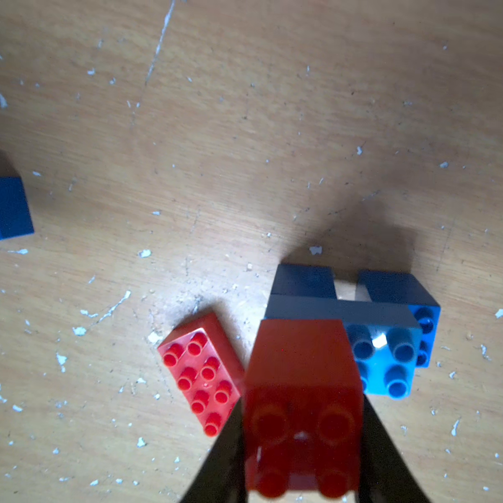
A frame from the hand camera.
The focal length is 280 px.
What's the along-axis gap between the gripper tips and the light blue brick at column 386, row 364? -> Along where the gripper points, the separation between its tips and the light blue brick at column 386, row 364 is 1.9 cm.
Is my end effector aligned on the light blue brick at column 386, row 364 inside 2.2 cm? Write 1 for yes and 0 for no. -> 0
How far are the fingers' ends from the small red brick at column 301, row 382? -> Measured from the fingertips, the small red brick at column 301, row 382 is 3.3 cm away.
